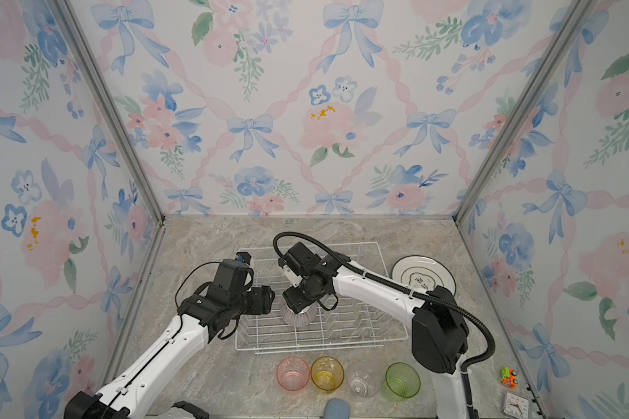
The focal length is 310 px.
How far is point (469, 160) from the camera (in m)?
1.07
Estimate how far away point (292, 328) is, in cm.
91.9
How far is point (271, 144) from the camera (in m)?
1.03
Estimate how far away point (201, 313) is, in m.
0.56
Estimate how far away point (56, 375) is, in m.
0.72
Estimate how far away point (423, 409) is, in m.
0.80
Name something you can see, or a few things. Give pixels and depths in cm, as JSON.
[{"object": "pink translucent cup", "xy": [293, 373], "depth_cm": 85.3}, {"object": "green translucent cup", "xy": [402, 381], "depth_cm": 83.7}, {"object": "clear glass cup", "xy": [365, 382], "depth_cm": 83.4}, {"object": "yellow translucent cup", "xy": [327, 372], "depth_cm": 84.9}, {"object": "orange green small toy", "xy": [508, 375], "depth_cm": 83.2}, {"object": "small white clock", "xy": [511, 406], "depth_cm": 78.9}]
